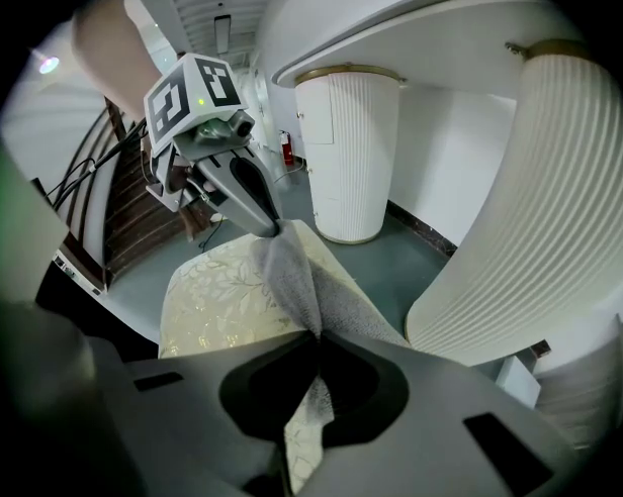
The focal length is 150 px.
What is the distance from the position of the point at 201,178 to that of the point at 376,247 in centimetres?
77.8

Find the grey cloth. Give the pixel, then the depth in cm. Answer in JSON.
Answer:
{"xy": [295, 281], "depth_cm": 13.4}

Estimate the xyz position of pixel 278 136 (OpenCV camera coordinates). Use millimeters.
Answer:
(-606, -2022, 2411)

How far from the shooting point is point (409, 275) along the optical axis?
61.6 cm

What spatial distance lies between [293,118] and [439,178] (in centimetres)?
190.2

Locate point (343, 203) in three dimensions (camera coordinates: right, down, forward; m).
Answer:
(0.137, -0.196, 0.641)

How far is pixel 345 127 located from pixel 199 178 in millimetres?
495

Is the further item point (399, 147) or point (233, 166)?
point (399, 147)

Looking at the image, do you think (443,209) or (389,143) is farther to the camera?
(443,209)

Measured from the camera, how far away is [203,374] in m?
0.043

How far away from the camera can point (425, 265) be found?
635 millimetres

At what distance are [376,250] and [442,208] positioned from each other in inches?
15.49

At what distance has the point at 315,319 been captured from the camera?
111 mm

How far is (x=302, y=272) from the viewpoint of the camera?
139 millimetres

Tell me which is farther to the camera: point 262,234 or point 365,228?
point 365,228

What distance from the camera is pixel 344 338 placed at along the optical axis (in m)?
0.087

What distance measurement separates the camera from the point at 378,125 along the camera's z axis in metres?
0.412

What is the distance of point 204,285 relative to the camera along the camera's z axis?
16.7 centimetres
